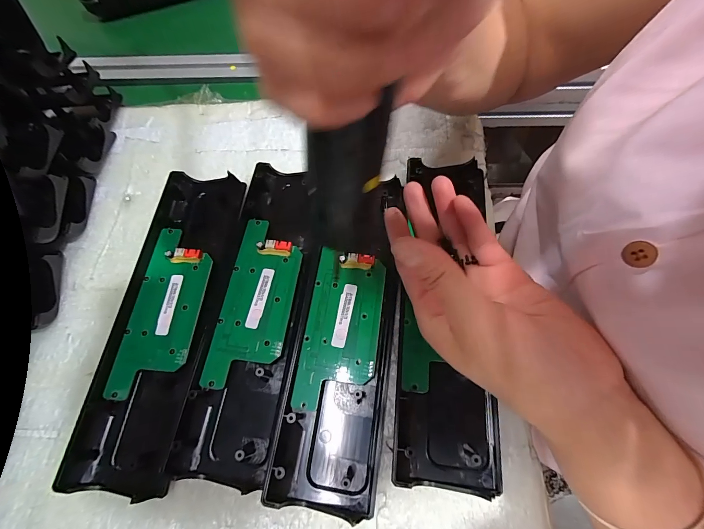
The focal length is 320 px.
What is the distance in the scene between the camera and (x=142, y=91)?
0.38 m

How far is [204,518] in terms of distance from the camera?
0.21 m

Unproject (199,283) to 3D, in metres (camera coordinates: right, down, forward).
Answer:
(-0.124, 0.016, 0.262)

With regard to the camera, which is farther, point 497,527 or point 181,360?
point 181,360

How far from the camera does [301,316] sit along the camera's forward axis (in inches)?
9.87

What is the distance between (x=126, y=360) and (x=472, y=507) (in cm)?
26.1

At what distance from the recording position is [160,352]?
0.24 metres

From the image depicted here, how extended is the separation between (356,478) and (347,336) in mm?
91

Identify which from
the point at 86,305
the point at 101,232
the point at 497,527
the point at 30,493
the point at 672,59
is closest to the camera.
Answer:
the point at 672,59

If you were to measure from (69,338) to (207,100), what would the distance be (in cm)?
27.3

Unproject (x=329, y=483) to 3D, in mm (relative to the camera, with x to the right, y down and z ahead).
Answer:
(-15, 142, 208)

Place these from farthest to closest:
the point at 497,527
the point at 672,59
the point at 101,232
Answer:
the point at 101,232 → the point at 497,527 → the point at 672,59

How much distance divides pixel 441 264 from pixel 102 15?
57.7 centimetres

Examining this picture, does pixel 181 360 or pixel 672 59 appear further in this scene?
pixel 181 360

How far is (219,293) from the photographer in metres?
0.26

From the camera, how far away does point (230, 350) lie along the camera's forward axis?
0.24 metres

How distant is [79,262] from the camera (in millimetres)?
288

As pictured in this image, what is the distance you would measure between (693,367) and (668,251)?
0.05 meters

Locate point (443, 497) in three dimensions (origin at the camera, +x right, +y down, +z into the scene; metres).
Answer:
(0.059, 0.149, 0.206)

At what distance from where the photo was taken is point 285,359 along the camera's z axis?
0.24 meters

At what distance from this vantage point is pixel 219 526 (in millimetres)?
207

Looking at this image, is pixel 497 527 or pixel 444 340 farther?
pixel 497 527

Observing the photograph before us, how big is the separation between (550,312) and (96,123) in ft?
1.39
